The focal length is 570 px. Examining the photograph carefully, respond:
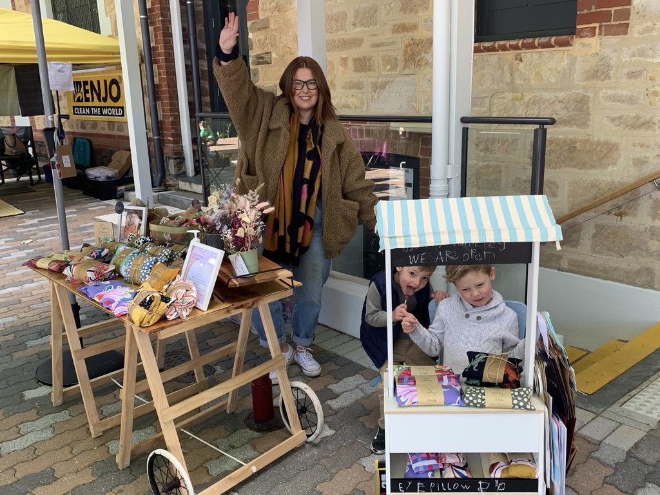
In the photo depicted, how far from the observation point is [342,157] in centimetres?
326

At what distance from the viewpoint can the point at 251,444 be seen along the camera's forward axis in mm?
2926

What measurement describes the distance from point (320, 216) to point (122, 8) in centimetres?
414

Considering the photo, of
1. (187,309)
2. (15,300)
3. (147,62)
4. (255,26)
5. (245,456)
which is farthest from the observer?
(147,62)

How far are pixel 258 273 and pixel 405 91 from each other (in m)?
3.66

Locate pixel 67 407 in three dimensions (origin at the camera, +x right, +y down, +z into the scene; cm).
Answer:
(-153, 94, 336)

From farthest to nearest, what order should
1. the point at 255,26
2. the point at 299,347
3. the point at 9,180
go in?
1. the point at 9,180
2. the point at 255,26
3. the point at 299,347

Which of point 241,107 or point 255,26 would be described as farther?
point 255,26

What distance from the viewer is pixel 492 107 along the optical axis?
16.1 ft

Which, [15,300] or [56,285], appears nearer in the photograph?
[56,285]

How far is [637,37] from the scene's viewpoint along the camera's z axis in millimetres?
3977

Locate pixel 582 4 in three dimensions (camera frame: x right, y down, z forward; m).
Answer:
(1.85, -1.77, 4.19)

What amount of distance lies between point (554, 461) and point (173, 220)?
7.18 ft

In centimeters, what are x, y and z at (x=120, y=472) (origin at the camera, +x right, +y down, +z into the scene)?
(-100, 107, 274)

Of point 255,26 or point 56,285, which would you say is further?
point 255,26

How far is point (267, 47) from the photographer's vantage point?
20.0 feet

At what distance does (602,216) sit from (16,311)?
4.84m

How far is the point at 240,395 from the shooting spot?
3404mm

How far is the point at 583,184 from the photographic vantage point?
176 inches

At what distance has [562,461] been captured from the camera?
211 cm

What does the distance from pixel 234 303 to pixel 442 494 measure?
1.15 metres

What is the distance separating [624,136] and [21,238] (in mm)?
6835

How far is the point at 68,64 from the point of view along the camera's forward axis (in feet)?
14.6
